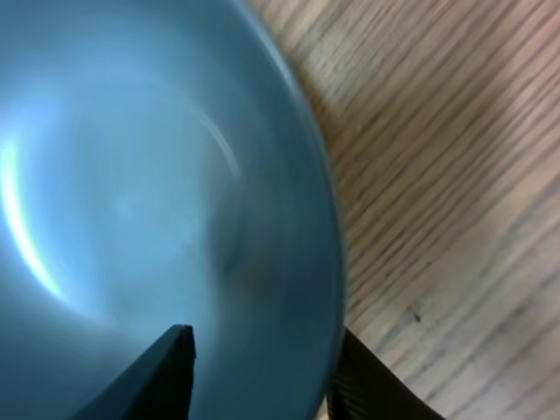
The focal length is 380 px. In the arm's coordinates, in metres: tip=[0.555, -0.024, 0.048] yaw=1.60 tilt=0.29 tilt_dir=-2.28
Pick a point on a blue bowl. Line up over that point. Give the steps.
Blue bowl: at (92, 175)
Going straight down, the gripper lands at: (276, 282)
Gap right in the picture ≈ -0.072 m
Gap up in the picture ≈ 0.035 m
Picture right, in the arm's axes = (cos(yaw), sin(yaw)) = (cos(1.60), sin(1.60)) = (-0.029, 1.000)
Picture up, in the arm's axes = (-sin(yaw), cos(yaw)) = (-1.000, -0.029)
Move = gap right × picture right + gap up × picture up = -0.072 × (-0.029, 1.000) + 0.035 × (-1.000, -0.029) = (-0.033, -0.073) m
Goal = tip + move = (0.555, -0.024) + (-0.033, -0.073) = (0.522, -0.097) m
Length of the move = √((-0.033)² + (-0.073)²) = 0.080 m
Lined up to begin with (within 0.02 m)? 0.080 ≥ 0.02, so no
